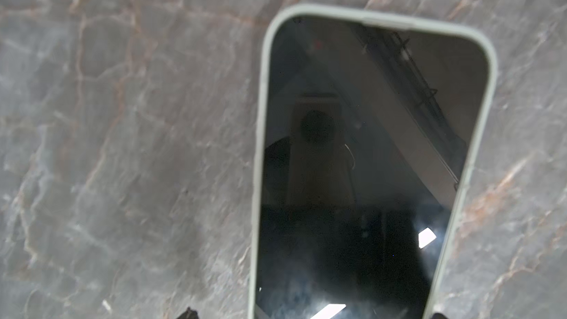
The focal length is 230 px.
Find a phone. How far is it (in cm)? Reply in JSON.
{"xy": [377, 85], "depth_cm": 8.2}
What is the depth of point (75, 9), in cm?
8.0
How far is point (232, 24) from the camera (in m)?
0.081
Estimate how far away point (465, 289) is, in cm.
10.3
